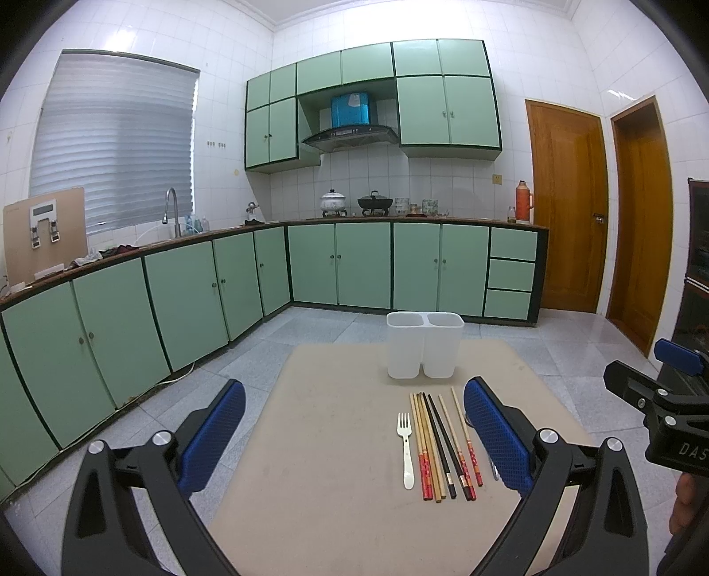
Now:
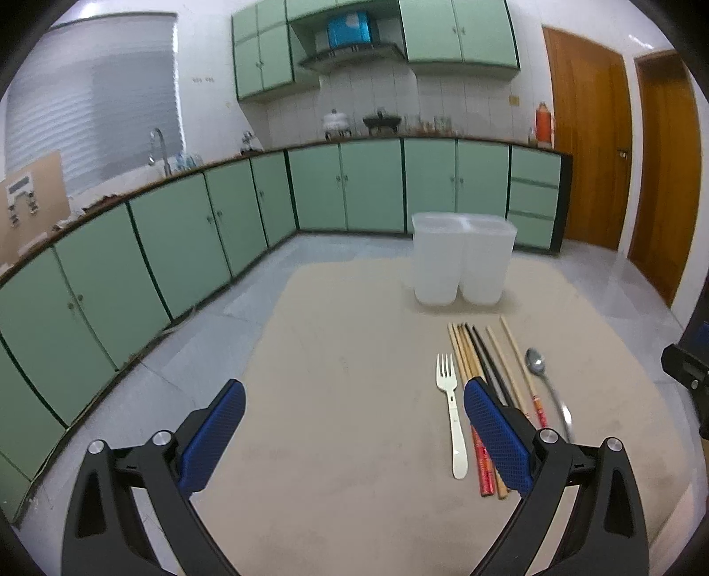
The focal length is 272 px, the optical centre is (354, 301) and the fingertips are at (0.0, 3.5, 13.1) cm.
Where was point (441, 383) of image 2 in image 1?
[400, 431]
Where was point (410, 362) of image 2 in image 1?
[379, 417]
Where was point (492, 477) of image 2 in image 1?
[431, 488]
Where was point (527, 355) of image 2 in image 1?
[466, 414]
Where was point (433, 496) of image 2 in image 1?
[391, 499]
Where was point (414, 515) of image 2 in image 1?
[377, 509]
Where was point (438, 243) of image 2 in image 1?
[404, 335]
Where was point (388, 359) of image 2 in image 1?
[363, 415]
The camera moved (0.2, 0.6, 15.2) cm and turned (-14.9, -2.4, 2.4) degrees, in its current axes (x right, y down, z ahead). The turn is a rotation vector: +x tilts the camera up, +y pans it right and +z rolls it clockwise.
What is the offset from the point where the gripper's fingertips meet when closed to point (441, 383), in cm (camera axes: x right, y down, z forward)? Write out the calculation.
Match in image 1: (400, 431)
Lens distortion: too large to triangulate
Estimated depth ~ 28.0 cm
Right of the camera ~ 9.6 cm
Down from the camera ~ 9.0 cm
From the fingertips = (right, down, depth) - fingertips = (9.6, 9.0, 28.0) - (0.0, 3.5, 13.1) = (9.6, 5.5, 14.9) cm
Would the fingertips close on that exact spot? no
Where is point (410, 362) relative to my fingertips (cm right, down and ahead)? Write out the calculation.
Match in image 1: (379, 417)
Lens distortion: too large to triangulate
Estimated depth ~ 31.4 cm
Right of the camera ~ 6.7 cm
Down from the camera ~ 7.2 cm
From the fingertips = (right, down, depth) - fingertips = (6.7, 7.2, 31.4) - (0.0, 3.5, 13.1) = (6.7, 3.7, 18.3) cm
Would the fingertips close on that exact spot? no
